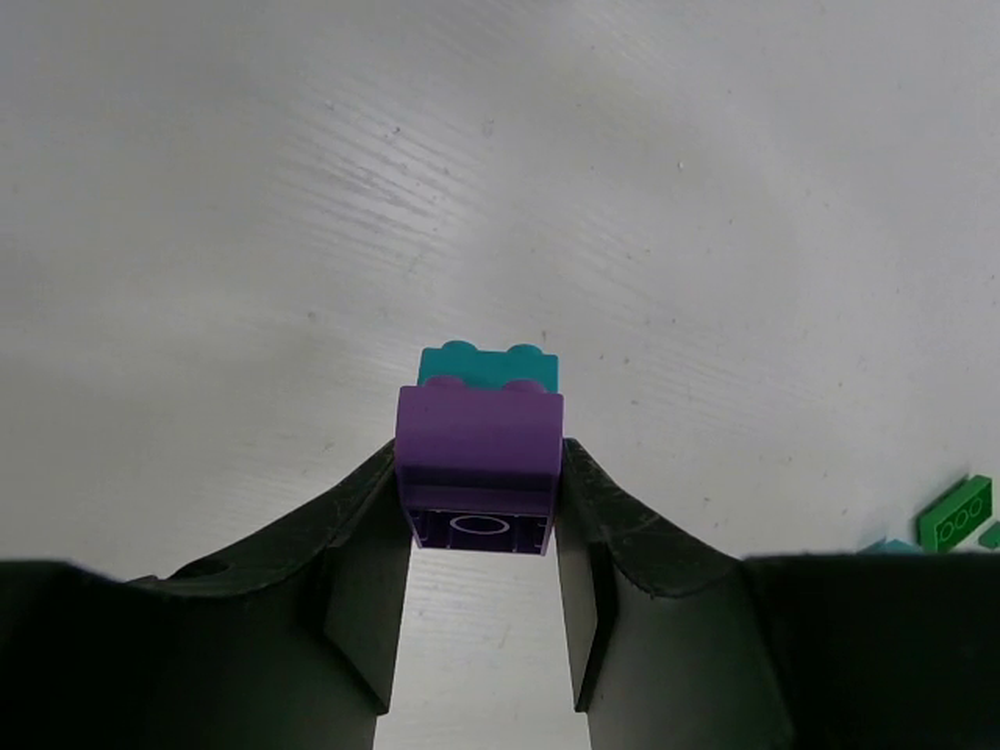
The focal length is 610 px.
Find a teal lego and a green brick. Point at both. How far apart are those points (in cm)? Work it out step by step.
Teal lego: at (488, 364), depth: about 13.9 cm
Green brick: at (955, 511), depth: about 39.9 cm
Difference in the image plane: about 31.4 cm
Depth difference = 39.9 - 13.9 = 26.0 cm
Straight-line distance = sqrt(difference in the image plane^2 + depth difference^2) = sqrt(31.4^2 + 26.0^2) = 40.8 cm
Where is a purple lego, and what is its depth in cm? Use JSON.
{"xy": [475, 461], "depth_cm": 12.1}
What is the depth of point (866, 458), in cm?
36.1
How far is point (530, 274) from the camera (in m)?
0.238
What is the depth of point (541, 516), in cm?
12.9
